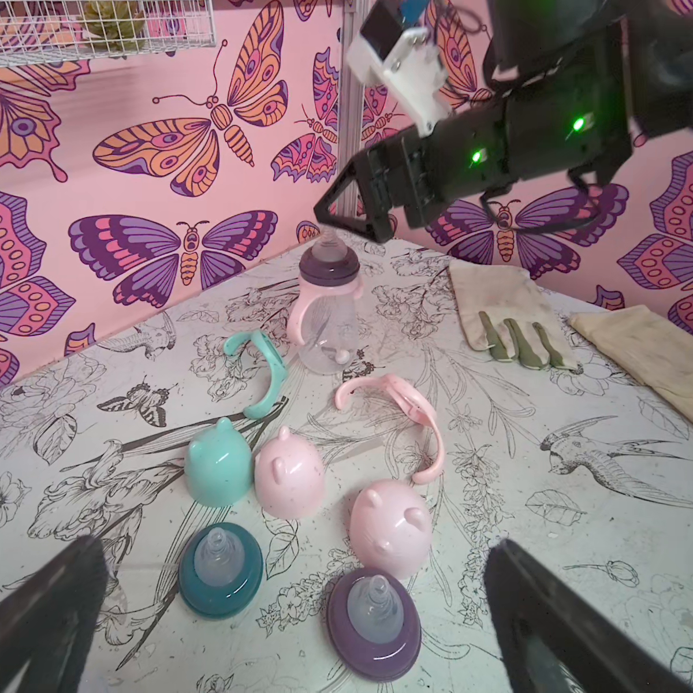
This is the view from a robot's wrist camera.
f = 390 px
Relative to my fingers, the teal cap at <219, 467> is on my left.
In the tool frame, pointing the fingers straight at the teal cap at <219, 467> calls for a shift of 7.0 cm left and 16.8 cm down.
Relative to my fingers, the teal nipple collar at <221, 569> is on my left.
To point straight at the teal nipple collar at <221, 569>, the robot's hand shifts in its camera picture down.
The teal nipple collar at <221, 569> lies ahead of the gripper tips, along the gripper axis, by 12.8 cm.
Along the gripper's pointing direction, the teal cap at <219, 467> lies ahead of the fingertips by 20.3 cm.
